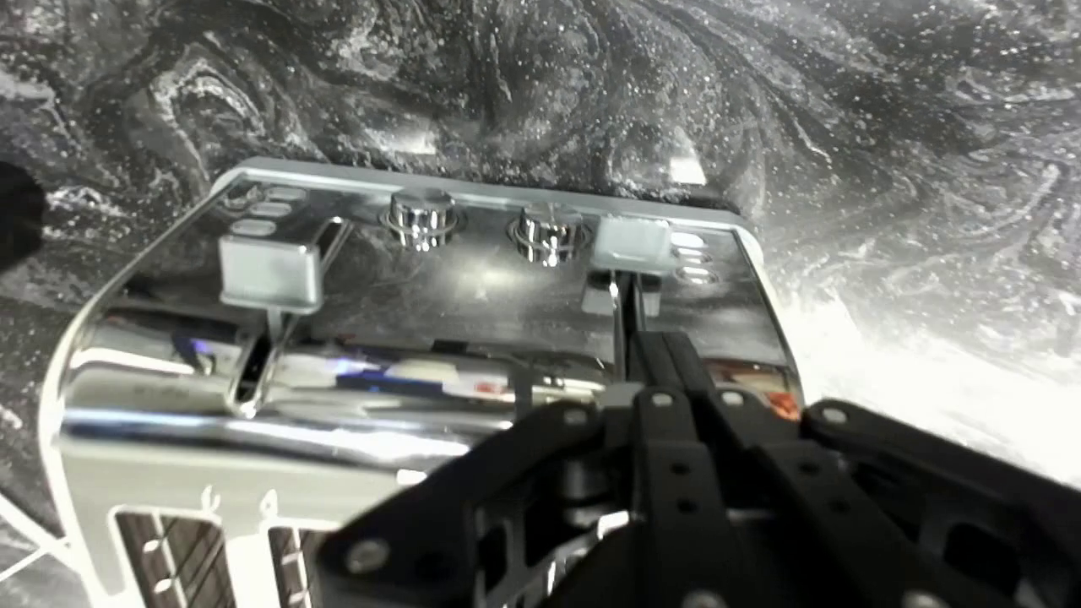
Query: What is the depth value of the lowered lever at pixel (633,243)? Answer in a sentence.
Result: Relative to the camera, the lowered lever at pixel (633,243) sits at a depth of 0.272 metres.
Query: How far does the raised lever at pixel (270,272) lie from the point of view of this shot? Answer in a sentence.
Result: The raised lever at pixel (270,272) has a depth from the camera of 0.194 metres.
Query: To pick up the raised lever at pixel (270,272), how wide is it across? Answer in a sentence.
Result: The breadth of the raised lever at pixel (270,272) is about 0.031 metres.
Query: The raised lever at pixel (270,272) and the lowered lever at pixel (633,243): distance? Reply in plain English.
Result: Straight-line distance, the raised lever at pixel (270,272) to the lowered lever at pixel (633,243): 0.148 metres.
